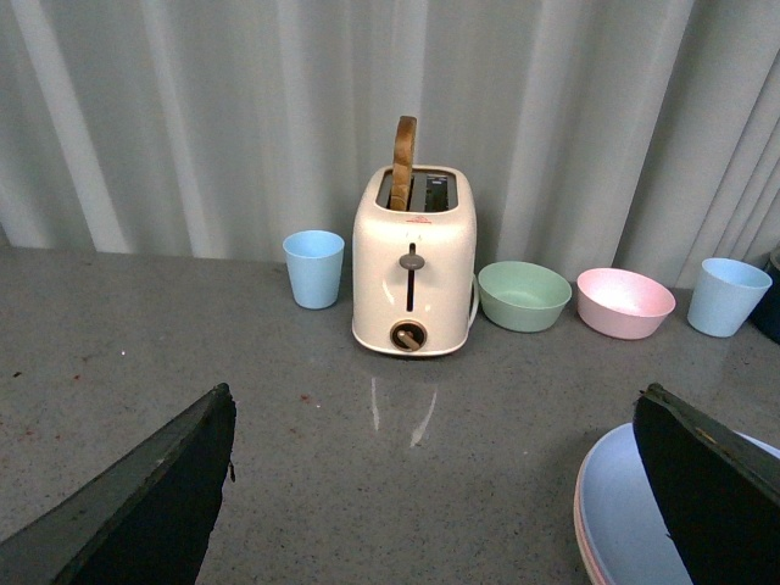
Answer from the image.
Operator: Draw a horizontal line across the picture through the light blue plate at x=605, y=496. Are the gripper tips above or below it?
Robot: Above
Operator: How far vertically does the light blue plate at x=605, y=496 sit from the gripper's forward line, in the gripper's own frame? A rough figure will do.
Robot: 26 cm down
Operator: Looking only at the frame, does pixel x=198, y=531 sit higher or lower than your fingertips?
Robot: Lower
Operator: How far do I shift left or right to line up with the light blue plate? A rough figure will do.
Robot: 16 cm to the right
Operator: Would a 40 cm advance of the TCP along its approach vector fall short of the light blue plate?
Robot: Nope
